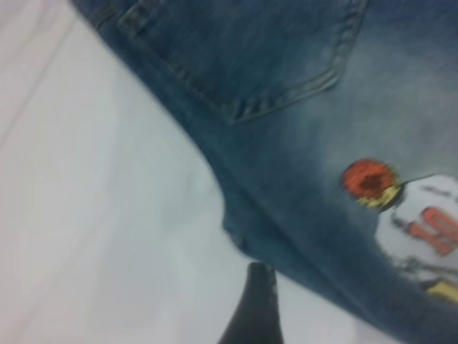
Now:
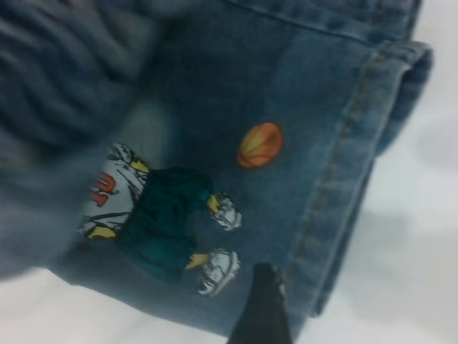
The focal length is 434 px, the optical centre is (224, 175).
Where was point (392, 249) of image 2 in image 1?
out of view
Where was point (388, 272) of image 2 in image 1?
out of view
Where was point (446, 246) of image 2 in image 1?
out of view
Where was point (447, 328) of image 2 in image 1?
out of view
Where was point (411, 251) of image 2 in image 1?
out of view
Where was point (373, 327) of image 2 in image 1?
out of view
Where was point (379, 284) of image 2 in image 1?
out of view
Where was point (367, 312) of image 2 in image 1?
out of view
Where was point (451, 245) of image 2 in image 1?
out of view
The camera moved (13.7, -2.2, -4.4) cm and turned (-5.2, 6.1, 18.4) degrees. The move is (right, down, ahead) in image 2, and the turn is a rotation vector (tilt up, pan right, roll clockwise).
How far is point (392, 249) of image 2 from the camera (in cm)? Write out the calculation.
In image 1: out of view, so can't triangulate
Depth by eye ≈ 24.9 cm
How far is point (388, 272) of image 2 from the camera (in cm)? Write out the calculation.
In image 1: out of view, so can't triangulate
Depth by eye ≈ 25.0 cm
